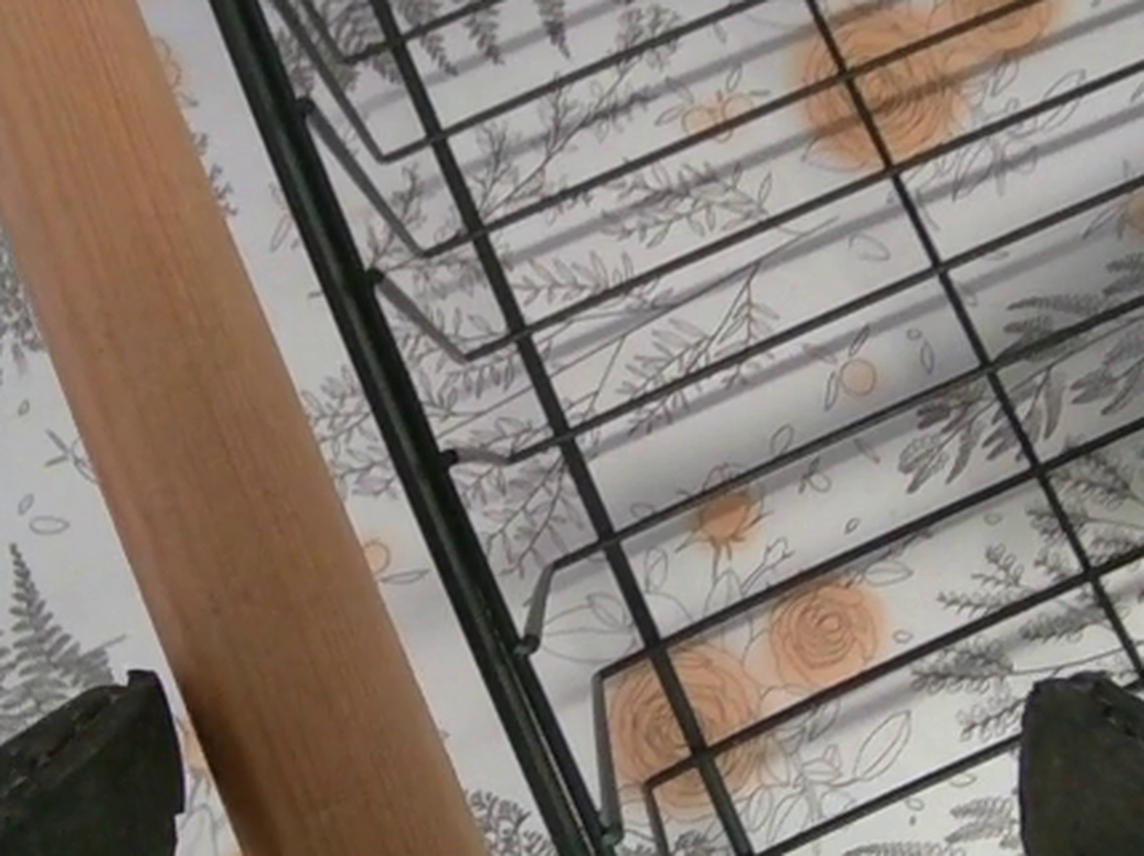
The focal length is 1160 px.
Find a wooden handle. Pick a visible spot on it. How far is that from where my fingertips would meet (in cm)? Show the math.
Where the fingertips would meet: at (596, 740), depth ~ 9.5 cm
Wooden handle: at (158, 354), depth ~ 9.8 cm
Forward = object depth - fingertip depth = 9.8 - 9.5 = 0.3 cm
Right of the fingertips ~ -3.7 cm
Down from the fingertips ~ -3.2 cm
Straight-line distance = sqrt(forward**2 + right**2 + down**2) = sqrt(0.3**2 + (-3.7)**2 + (-3.2)**2) = 4.9 cm
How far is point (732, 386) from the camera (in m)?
0.296
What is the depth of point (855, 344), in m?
0.297
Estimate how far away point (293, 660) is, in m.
0.095
